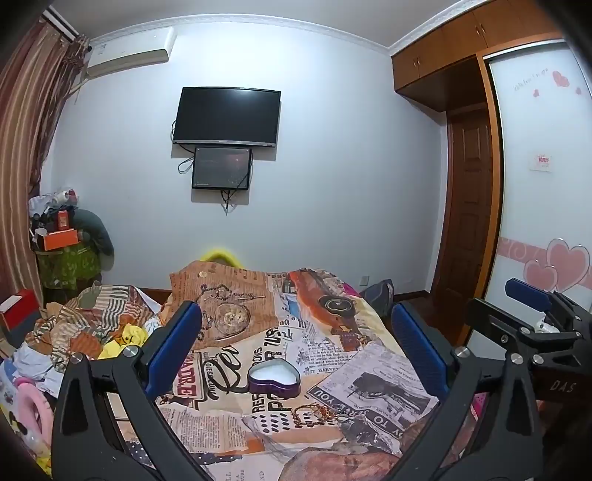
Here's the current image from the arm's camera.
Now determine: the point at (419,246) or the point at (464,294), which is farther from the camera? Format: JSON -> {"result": "point at (419,246)"}
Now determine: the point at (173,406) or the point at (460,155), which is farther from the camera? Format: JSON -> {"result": "point at (460,155)"}
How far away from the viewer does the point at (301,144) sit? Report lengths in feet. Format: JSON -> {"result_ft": 5.2}
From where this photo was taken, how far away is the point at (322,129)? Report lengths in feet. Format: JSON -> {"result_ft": 5.2}
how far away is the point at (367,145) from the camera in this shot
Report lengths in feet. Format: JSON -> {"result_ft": 5.6}
